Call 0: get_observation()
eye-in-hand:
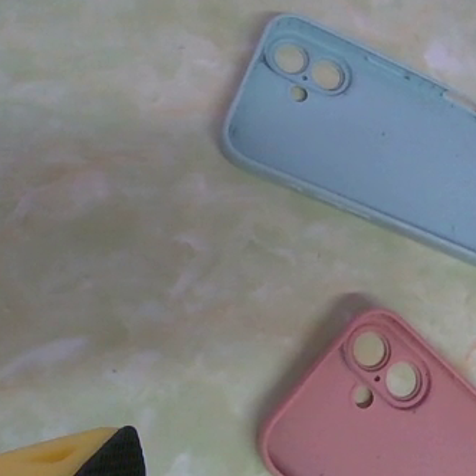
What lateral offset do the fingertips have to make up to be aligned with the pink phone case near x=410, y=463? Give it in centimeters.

right by 3.1 cm

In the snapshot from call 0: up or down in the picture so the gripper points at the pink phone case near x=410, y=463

down

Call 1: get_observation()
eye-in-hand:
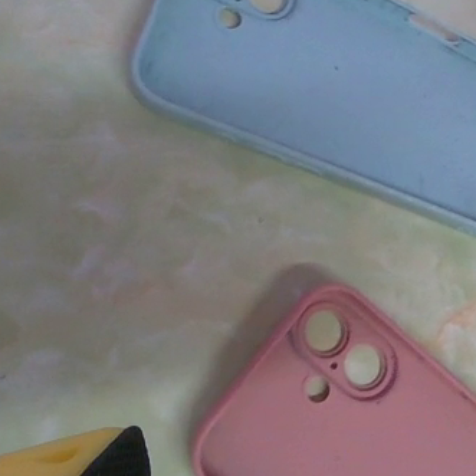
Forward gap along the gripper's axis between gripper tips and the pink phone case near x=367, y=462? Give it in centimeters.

5.8 cm

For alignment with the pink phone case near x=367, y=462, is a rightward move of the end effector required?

yes

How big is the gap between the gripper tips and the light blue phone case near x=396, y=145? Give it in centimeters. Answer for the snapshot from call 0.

17.7 cm

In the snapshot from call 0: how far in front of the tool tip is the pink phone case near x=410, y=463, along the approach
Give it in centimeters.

8.0 cm

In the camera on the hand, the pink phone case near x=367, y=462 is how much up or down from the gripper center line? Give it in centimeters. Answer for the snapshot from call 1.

down by 7.9 cm

